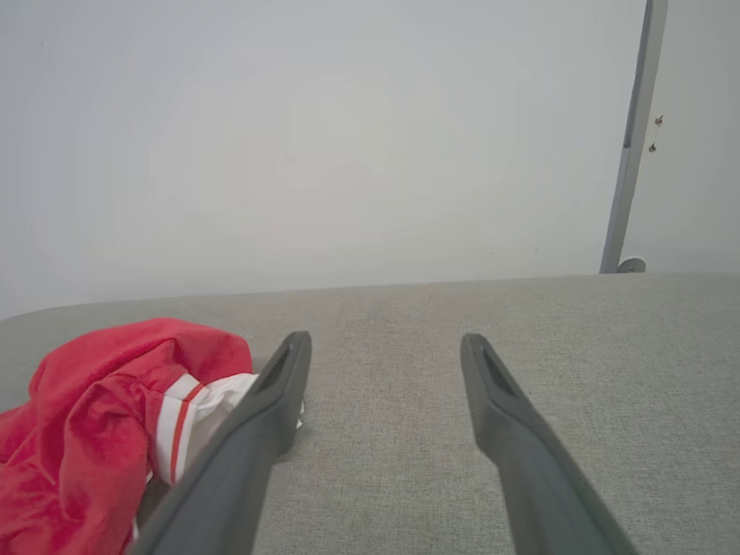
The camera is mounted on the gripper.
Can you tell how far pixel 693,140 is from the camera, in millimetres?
Pixel 693,140 lies at roughly 499 mm from the camera.
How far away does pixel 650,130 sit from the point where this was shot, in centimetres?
Pixel 650,130 has a depth from the camera of 49.8 cm.
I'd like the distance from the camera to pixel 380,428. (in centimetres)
In this image, the depth of pixel 380,428 is roughly 26.5 cm.
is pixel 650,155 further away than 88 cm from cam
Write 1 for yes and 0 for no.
0
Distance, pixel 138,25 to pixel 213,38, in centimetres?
The estimated distance from pixel 213,38 to pixel 138,25 is 10.3 cm.
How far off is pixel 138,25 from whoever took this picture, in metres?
The camera is separated from pixel 138,25 by 0.489 m.
